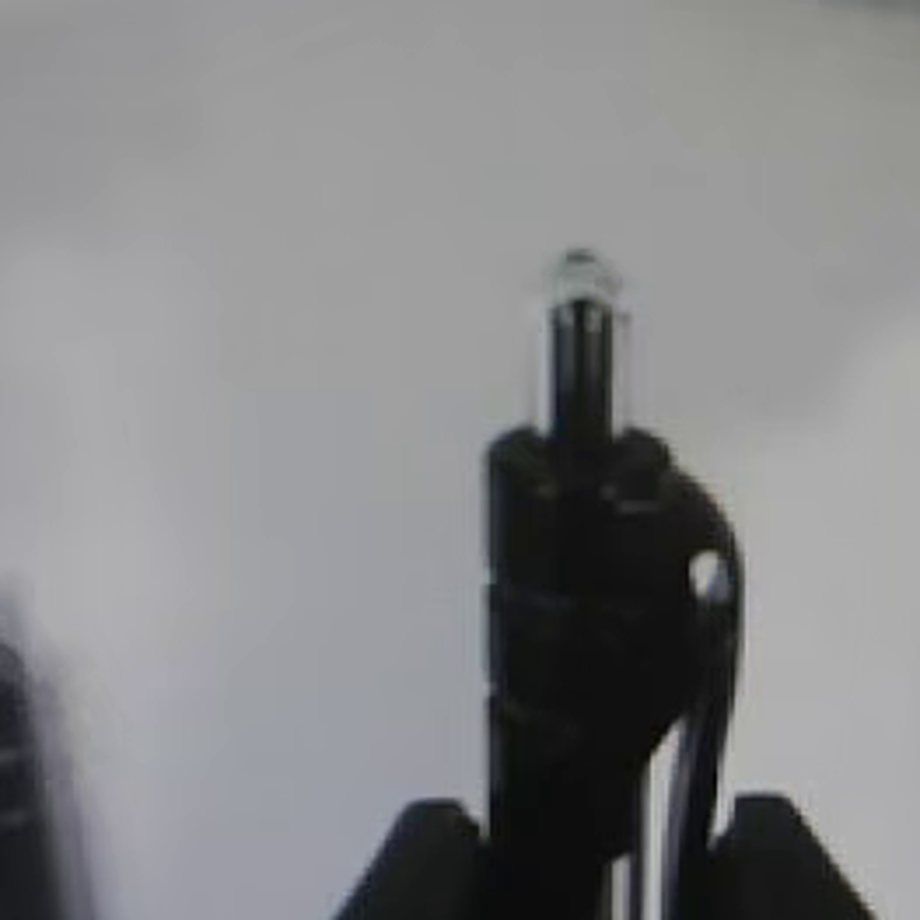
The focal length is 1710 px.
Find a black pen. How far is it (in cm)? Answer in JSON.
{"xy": [613, 599], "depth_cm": 9.9}
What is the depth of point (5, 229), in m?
0.22
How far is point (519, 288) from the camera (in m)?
0.22
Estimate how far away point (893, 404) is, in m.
0.22
